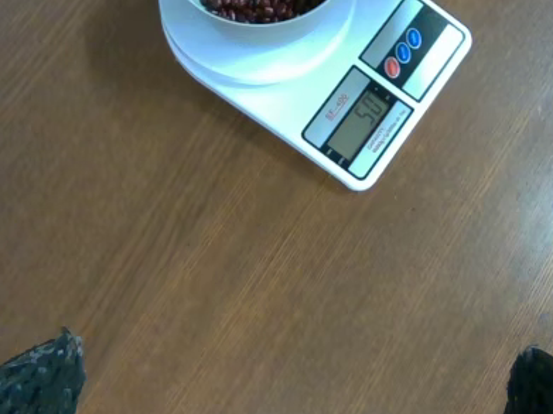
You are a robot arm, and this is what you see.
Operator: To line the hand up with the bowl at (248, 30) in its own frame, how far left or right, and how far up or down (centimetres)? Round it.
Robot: Left by 3 centimetres, then up by 5 centimetres.
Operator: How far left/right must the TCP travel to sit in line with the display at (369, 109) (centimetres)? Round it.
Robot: Right by 5 centimetres.
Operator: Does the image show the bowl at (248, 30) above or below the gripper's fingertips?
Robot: Above.
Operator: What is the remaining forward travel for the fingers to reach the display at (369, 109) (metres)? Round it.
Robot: 0.26 metres.
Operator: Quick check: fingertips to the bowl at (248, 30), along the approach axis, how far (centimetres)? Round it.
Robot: 23 centimetres.
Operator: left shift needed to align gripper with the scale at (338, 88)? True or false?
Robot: False.
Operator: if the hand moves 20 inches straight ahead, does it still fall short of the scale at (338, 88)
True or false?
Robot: False.
